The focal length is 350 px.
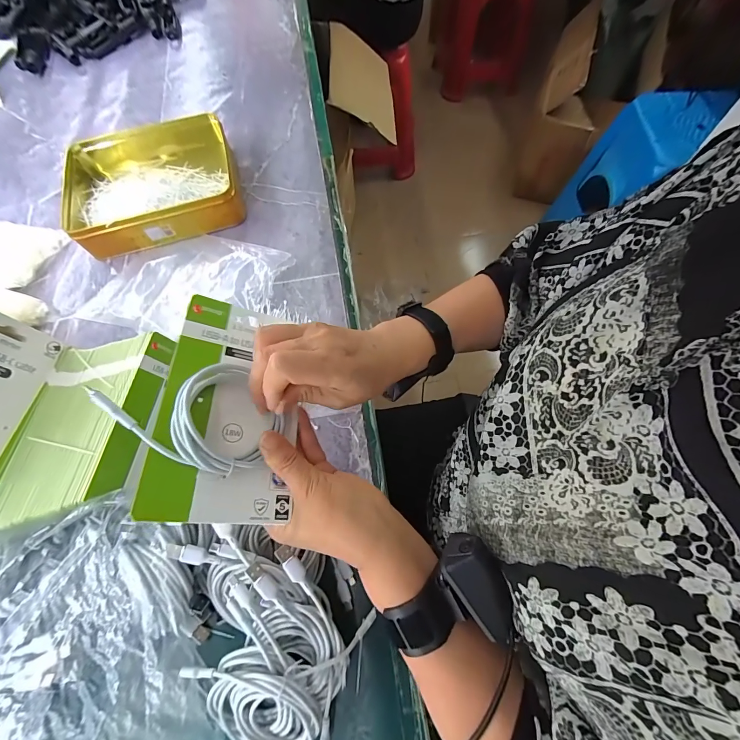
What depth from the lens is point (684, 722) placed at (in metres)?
0.145

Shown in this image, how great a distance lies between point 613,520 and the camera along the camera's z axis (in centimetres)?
19.4

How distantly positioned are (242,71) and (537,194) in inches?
48.72

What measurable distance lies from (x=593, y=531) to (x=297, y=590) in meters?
0.248

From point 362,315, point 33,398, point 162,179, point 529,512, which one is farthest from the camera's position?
point 362,315

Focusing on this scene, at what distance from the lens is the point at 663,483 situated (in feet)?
0.582

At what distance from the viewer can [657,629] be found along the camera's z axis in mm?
160

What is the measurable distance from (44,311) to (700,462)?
72.3 cm

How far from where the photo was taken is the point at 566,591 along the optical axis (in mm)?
192

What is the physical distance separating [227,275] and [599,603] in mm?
514

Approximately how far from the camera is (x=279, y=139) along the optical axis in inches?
25.06

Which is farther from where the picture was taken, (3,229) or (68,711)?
(3,229)

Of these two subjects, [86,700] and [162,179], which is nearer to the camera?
[86,700]

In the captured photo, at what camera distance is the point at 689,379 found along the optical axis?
0.178 meters

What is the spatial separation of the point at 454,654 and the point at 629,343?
0.817ft

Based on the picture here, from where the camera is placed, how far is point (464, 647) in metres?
0.261

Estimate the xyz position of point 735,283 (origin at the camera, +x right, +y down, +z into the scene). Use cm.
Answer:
(18.7, -4.4, 18.0)

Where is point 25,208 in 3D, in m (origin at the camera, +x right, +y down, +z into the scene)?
(-0.598, -0.280, 0.611)

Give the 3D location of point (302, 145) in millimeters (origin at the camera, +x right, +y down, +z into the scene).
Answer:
(-121, -402, 629)

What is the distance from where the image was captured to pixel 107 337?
0.491 meters

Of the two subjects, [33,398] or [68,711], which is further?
[33,398]

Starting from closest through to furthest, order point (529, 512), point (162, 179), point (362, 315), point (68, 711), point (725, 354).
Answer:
point (725, 354), point (529, 512), point (68, 711), point (162, 179), point (362, 315)

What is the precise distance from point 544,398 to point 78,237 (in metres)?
0.635
